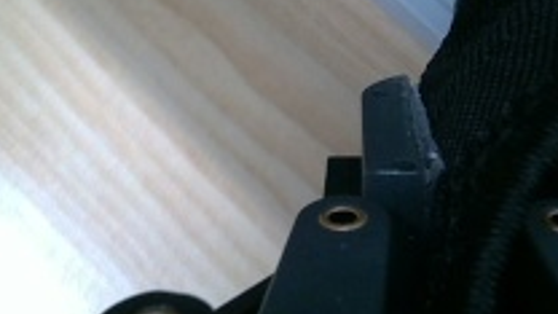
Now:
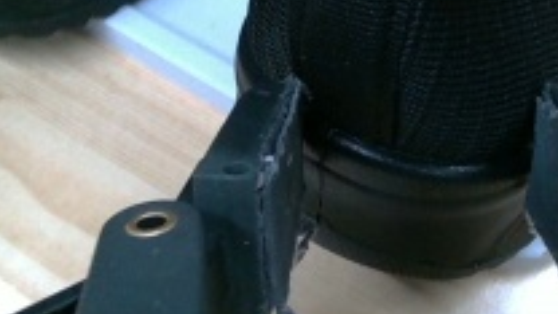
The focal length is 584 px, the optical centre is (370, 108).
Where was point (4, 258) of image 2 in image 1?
[217, 125]
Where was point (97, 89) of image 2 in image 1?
out of view
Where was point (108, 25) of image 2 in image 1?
out of view
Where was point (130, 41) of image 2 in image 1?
out of view
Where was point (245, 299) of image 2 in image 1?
on the gripper
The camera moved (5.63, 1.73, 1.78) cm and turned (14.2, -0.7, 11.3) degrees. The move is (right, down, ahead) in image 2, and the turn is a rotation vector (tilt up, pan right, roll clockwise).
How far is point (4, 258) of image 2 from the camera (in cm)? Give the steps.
In image 1: (217, 125)
Lens distortion: small
Corrected for the turn = (217, 125) rotated by (-14.2, 0.7, -11.3) degrees = (239, 304)
Shift in x = 239 − 4 = 235 px
Pixels from centre = 239 − 370 = -131 px
Depth = (focal length × move right − pixels from centre × move ahead) / shift = (584 × 5.63 − (-131) × 1.78) / 235 = (3287.92 − (-233.18)) / 235 = 3521.1 / 235 = 15.0 cm
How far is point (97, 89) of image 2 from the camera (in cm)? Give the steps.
In image 1: out of view, so can't triangulate
Depth by eye ≈ 17.6 cm
